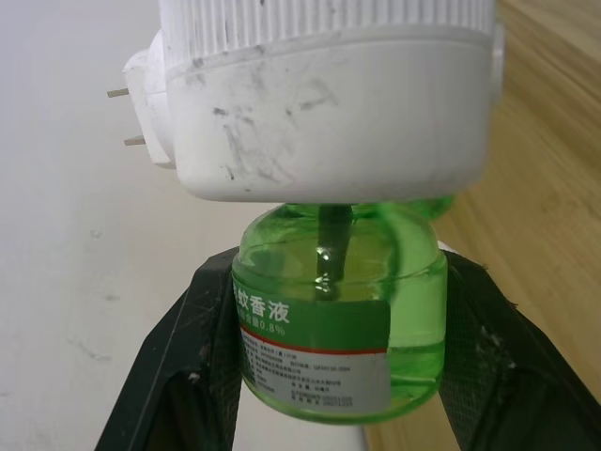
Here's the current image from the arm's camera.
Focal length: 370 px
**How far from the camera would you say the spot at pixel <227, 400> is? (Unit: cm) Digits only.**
6.6

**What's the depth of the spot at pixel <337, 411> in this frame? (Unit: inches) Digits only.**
2.5

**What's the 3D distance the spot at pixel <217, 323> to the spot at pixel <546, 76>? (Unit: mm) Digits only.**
296

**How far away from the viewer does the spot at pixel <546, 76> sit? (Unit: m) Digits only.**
0.259

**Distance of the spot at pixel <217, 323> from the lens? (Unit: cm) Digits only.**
6.4

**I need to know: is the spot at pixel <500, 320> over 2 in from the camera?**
Yes

